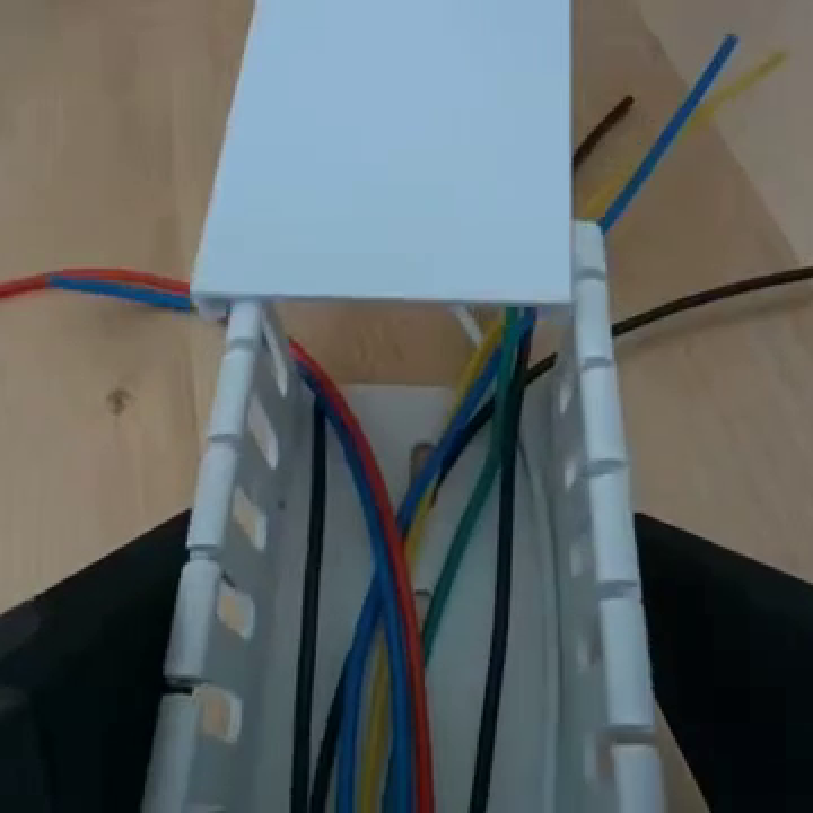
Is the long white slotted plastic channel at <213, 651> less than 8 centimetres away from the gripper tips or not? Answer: yes
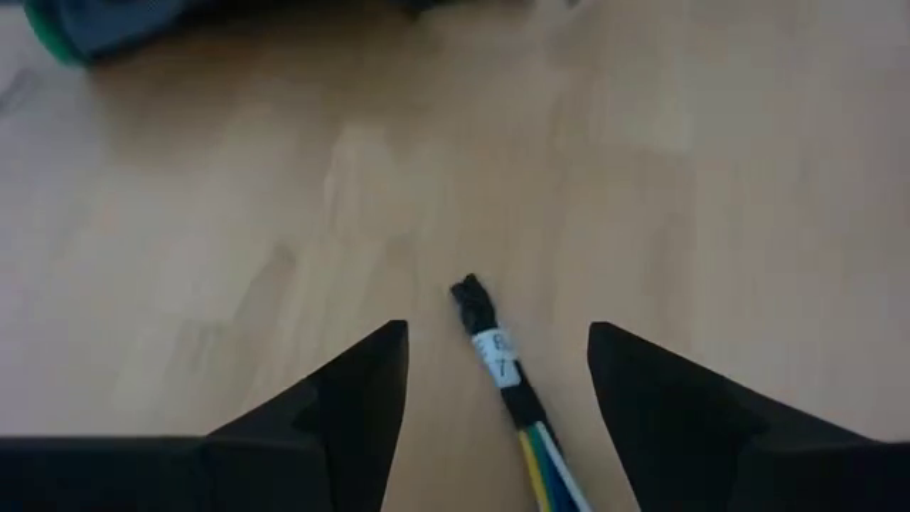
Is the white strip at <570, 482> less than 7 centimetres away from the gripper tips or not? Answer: yes
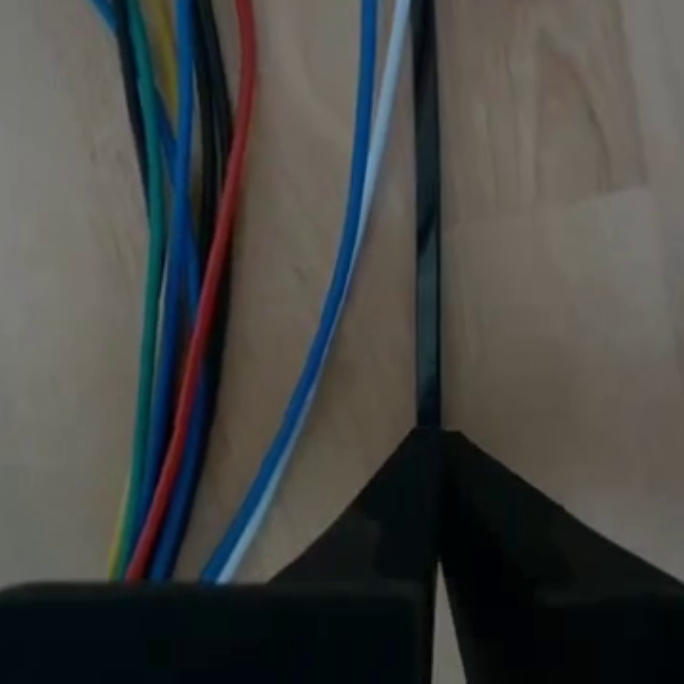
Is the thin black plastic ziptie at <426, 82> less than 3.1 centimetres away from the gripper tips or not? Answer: no
